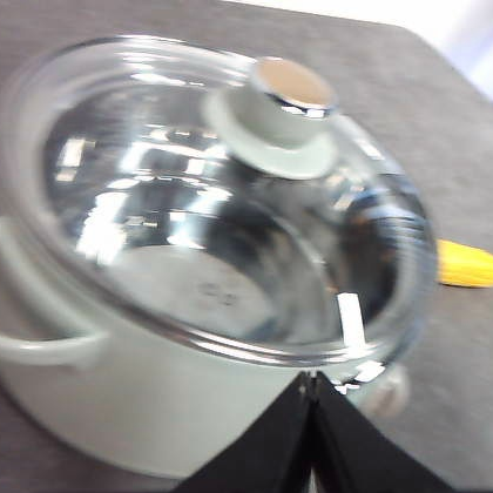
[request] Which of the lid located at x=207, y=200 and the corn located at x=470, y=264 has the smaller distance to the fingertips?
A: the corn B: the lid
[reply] B
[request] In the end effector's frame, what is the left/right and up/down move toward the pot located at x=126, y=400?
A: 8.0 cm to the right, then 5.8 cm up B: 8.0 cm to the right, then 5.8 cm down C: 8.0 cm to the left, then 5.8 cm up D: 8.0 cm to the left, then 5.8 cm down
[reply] D
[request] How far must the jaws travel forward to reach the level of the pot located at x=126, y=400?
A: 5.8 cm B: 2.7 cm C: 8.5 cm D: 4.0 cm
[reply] C
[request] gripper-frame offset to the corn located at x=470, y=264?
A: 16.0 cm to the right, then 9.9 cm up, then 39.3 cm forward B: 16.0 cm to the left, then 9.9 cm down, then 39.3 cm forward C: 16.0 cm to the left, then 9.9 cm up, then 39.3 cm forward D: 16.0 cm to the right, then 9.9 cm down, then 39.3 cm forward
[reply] D
